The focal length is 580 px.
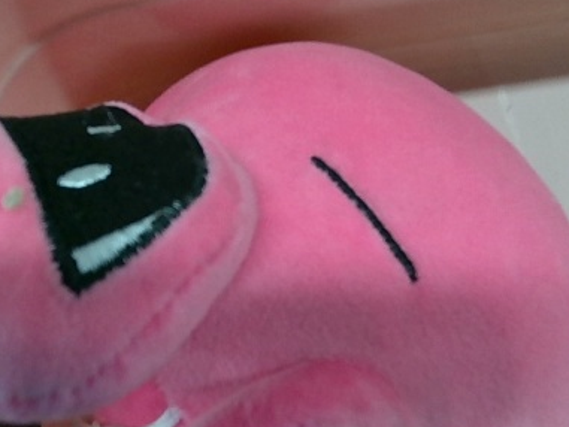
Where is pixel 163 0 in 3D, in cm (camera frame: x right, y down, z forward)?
(-3.6, -6.4, 17.0)

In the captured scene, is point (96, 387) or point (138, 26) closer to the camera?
point (96, 387)

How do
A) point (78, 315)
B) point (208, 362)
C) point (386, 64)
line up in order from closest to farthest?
1. point (78, 315)
2. point (208, 362)
3. point (386, 64)

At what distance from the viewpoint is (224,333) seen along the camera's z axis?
133mm

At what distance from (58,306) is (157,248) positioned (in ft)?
0.070

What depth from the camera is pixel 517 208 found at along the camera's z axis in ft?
0.546

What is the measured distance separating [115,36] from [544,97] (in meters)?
0.201

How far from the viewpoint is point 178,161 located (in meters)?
0.121

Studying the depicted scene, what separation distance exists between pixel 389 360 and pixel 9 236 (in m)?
0.092

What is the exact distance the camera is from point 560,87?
279 millimetres

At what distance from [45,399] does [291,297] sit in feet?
0.192

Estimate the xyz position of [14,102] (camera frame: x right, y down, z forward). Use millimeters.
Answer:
(-85, -35, 176)

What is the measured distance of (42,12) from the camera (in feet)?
0.508

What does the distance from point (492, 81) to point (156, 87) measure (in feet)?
0.512

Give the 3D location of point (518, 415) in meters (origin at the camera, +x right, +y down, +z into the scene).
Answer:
(0.061, 0.053, 0.154)

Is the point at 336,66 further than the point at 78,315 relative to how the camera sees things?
Yes

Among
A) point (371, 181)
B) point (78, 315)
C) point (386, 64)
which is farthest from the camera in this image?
point (386, 64)

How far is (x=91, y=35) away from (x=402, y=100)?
0.325ft

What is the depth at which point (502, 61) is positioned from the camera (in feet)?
0.890

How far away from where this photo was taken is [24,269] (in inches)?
4.15

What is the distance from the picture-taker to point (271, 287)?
0.450ft

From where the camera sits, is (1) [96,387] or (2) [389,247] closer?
(1) [96,387]

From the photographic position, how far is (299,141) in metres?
0.156
